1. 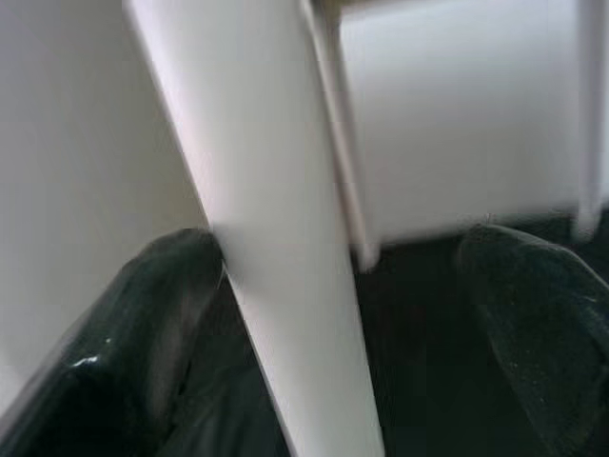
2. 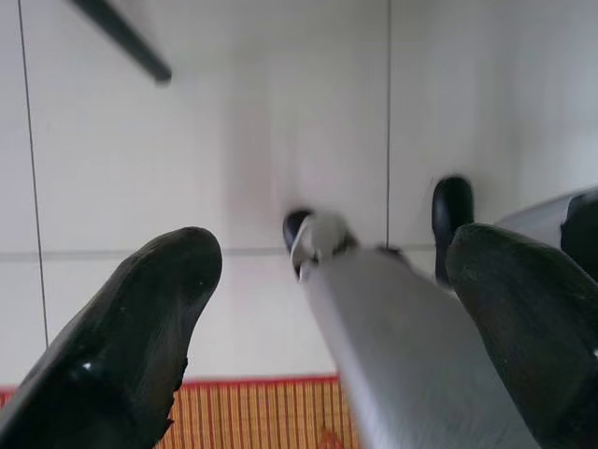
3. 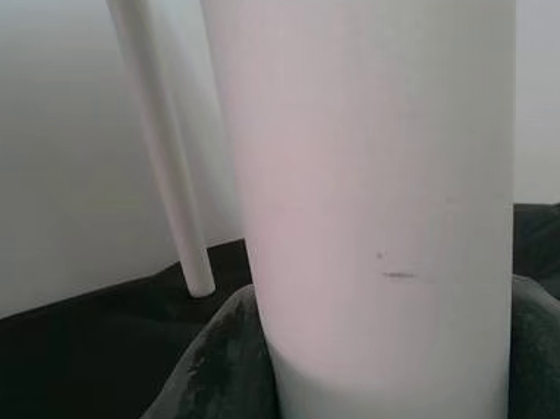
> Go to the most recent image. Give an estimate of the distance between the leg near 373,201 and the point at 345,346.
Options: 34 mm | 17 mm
17 mm
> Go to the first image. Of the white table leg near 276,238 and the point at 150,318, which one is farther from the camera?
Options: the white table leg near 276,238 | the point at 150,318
the white table leg near 276,238
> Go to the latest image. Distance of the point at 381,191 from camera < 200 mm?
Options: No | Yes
Yes
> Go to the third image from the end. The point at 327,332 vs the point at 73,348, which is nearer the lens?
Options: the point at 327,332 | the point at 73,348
the point at 73,348
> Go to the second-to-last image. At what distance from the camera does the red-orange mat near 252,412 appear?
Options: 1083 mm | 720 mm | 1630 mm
720 mm
